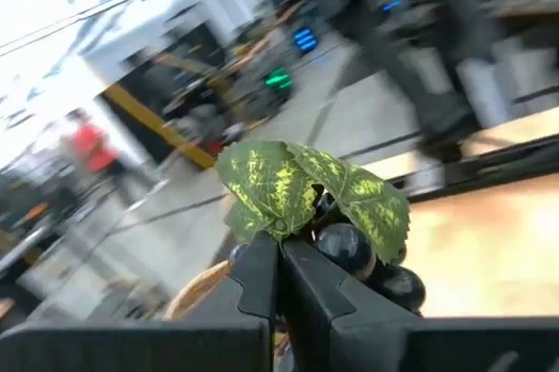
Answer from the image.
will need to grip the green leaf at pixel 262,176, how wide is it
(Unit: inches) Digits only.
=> 0.8
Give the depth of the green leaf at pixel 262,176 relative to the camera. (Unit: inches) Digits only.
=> 4.0
